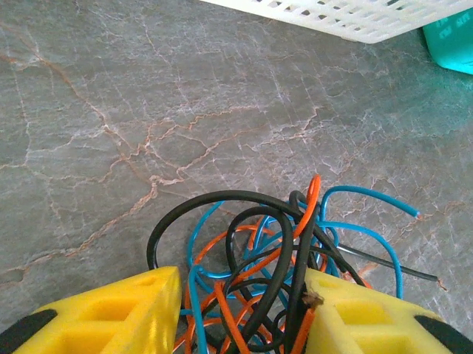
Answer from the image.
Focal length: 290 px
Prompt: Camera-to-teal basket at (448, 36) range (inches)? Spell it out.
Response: Nine inches

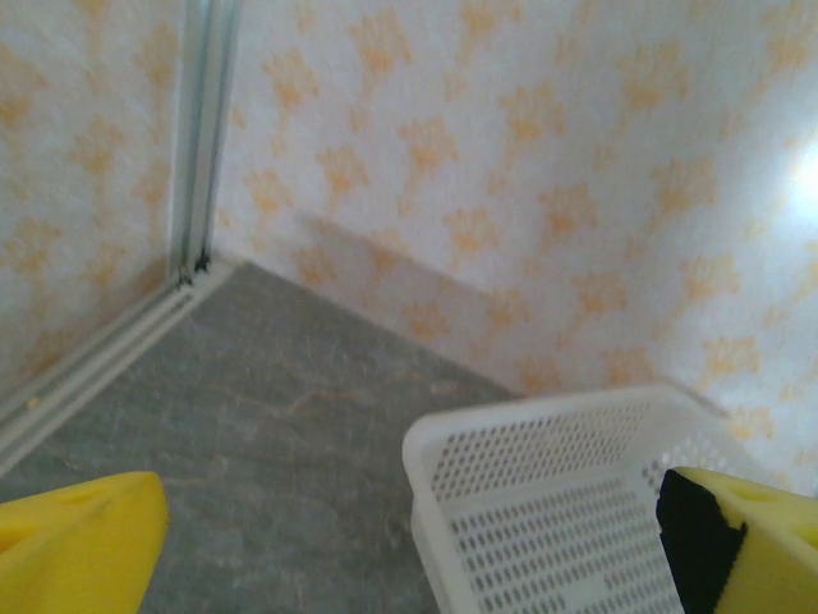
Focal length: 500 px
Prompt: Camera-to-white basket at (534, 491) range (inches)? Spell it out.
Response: Nineteen inches

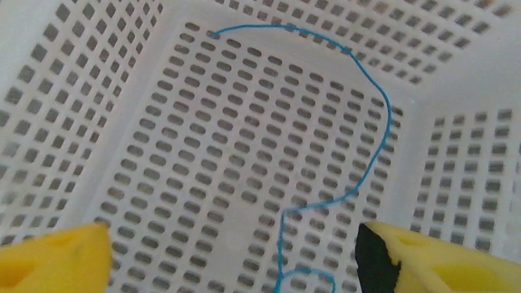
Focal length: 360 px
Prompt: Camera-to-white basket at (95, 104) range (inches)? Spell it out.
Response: Eight inches

